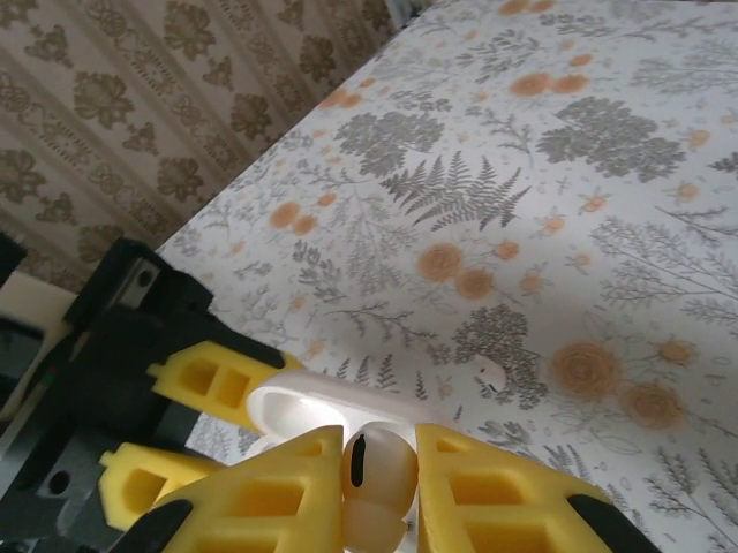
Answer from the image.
Input: What is the Euclidean distance between the surface at 266,58 and the surface at 691,373? Tell me briefly.
Output: Estimated: 64.6 cm.
Input: How far is the surface at 610,287 beyond the surface at 691,373 as seen from the camera? Tell me briefly.
Output: That's about 5.0 cm.
Input: Could you check which is nearer to the camera, the surface at 393,328 or the surface at 266,58? Tell me briefly.
Output: Going with the surface at 393,328.
Input: How far is the surface at 427,280 away from the surface at 610,287? Tell me briefly.
Output: Best guess: 14.0 cm.
Input: Need depth of the surface at 334,277 from the camera. Tell me briefly.
Output: Close to 43.3 cm.
